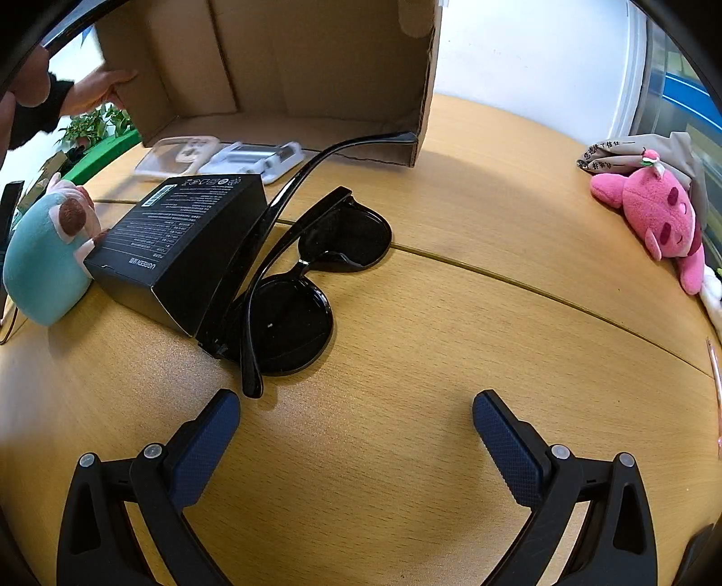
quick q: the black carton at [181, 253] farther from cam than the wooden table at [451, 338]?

no

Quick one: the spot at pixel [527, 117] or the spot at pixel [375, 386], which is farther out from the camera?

Looks like the spot at pixel [527, 117].

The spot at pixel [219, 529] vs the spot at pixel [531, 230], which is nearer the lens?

The closer one is the spot at pixel [219, 529].

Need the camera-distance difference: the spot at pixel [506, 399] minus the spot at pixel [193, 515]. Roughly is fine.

Depth difference is 3 cm.

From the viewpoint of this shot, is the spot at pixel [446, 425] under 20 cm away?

yes

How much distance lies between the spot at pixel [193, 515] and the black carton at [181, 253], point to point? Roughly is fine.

approx 12 cm

